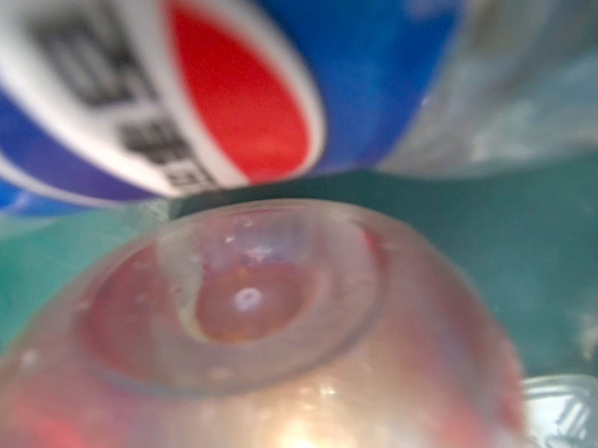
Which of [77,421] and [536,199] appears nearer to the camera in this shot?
[77,421]

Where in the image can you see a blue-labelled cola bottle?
[195, 96]

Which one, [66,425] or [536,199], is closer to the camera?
[66,425]

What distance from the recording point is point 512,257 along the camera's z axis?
87 millimetres

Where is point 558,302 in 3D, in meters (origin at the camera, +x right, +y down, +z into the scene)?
(0.091, 0.026, 0.096)

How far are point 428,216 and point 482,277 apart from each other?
0.102ft

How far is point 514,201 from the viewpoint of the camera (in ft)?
0.263

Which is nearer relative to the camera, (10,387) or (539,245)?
(10,387)

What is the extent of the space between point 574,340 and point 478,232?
6.7 centimetres

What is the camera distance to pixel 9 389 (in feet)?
0.194

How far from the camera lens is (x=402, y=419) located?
0.061 meters

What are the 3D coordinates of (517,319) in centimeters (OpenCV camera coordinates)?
(8.0, 3.3, 9.8)

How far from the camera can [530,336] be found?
10.1 cm

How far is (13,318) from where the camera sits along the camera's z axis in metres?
0.082

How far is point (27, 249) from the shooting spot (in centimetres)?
7.3

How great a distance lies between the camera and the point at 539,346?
10.3 centimetres

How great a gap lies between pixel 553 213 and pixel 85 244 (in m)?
0.143
